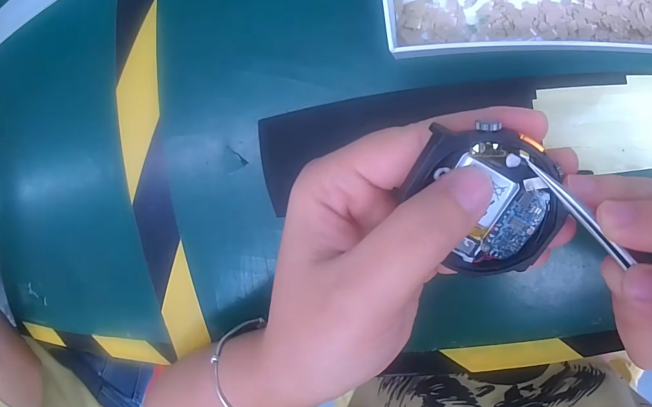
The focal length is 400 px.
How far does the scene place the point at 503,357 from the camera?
8.48 inches

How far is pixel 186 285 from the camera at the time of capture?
0.260m

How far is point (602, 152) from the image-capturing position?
175mm

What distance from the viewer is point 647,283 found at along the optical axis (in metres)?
0.079

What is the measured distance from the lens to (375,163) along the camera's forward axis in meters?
0.125

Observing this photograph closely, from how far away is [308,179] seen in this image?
0.444ft

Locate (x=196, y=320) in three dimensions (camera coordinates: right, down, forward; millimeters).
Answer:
(-96, 80, 266)

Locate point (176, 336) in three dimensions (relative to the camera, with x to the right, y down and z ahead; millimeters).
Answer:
(-119, 96, 276)

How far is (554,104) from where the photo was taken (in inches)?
6.94

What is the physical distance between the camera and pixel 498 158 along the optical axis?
0.111 m

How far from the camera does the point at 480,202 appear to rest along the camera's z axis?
4.24 inches

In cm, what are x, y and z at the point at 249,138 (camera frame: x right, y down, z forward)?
(-4.5, -3.6, 22.3)
